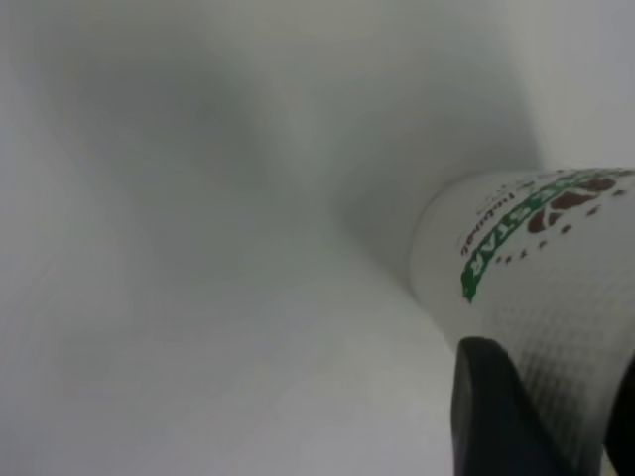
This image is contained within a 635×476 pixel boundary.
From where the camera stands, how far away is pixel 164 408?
0.722 feet

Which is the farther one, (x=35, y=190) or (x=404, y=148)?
(x=404, y=148)

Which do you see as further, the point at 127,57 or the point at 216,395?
the point at 216,395

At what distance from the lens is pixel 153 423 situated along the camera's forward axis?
0.723ft

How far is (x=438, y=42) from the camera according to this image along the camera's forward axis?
21.5 centimetres

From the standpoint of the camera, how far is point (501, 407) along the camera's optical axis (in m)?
0.097

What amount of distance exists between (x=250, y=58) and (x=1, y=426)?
0.151 meters

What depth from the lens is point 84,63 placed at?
19.2cm

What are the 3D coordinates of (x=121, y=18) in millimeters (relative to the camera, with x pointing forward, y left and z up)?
(191, 63, 71)

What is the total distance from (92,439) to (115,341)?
0.037 m

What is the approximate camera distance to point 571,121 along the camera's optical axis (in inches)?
9.14

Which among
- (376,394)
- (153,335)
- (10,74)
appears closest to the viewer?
(10,74)

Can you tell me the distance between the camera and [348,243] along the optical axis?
0.223 metres

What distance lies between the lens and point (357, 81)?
212 mm

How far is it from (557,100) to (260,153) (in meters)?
0.113

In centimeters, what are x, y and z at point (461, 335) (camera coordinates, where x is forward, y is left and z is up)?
(16.0, -3.6, -2.4)

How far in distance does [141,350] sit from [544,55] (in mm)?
180

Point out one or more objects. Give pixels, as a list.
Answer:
- cup (537, 268)
